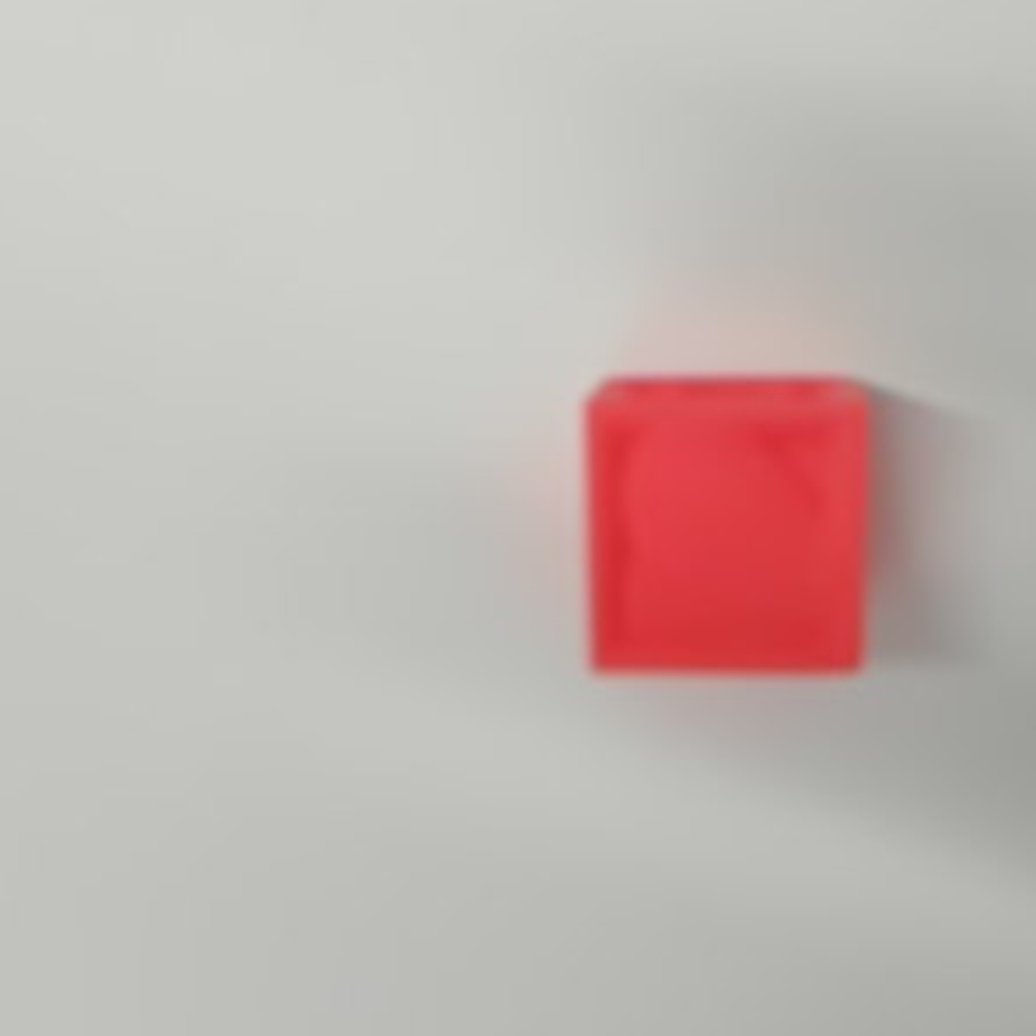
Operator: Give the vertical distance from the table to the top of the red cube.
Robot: 2.2 in.
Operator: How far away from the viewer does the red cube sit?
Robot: 13.3 in.
